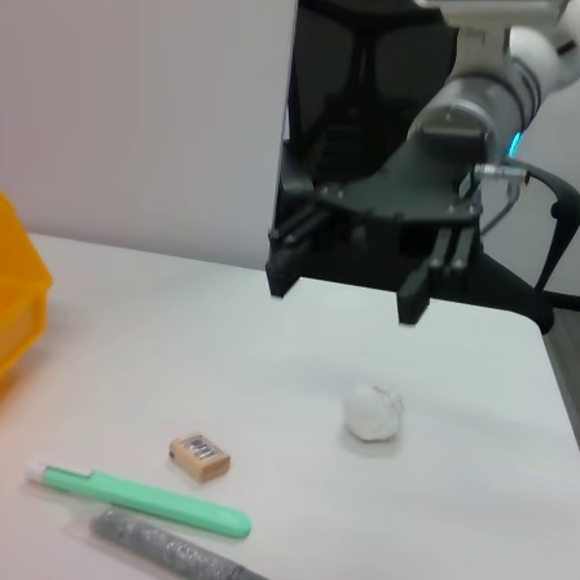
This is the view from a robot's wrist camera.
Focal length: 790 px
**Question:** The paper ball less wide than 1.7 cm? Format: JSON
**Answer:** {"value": false}

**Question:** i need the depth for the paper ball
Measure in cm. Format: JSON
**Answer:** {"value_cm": 51.5}

